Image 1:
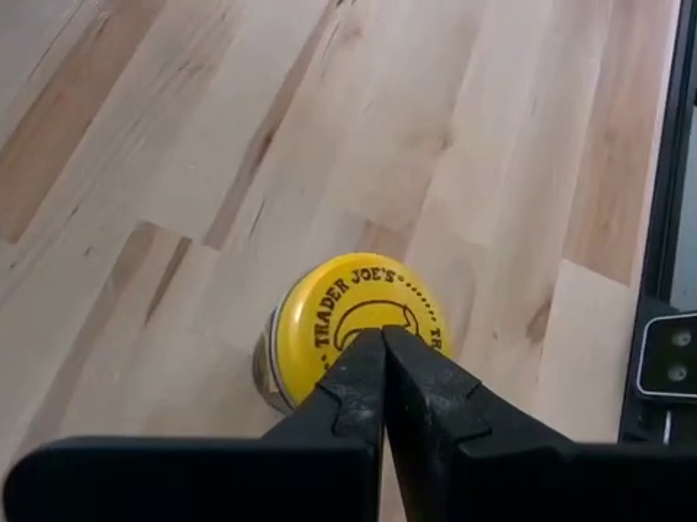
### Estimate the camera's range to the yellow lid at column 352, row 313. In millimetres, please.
119 millimetres

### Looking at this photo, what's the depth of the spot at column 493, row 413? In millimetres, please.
65 millimetres

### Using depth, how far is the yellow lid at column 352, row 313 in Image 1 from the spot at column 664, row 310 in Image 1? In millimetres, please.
239 millimetres

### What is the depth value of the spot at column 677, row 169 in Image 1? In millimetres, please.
314 millimetres

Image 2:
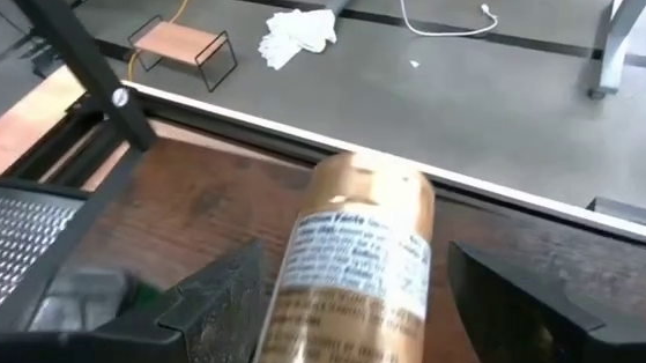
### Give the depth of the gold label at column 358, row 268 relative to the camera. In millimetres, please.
88 millimetres

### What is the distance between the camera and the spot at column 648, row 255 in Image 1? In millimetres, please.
291 millimetres

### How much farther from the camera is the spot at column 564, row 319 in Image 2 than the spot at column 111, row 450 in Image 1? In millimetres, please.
27 millimetres

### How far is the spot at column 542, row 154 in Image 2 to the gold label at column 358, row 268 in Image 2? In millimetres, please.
1428 millimetres

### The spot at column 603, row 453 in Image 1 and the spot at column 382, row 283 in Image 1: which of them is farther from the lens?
the spot at column 382, row 283 in Image 1

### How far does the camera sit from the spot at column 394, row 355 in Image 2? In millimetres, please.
81 millimetres

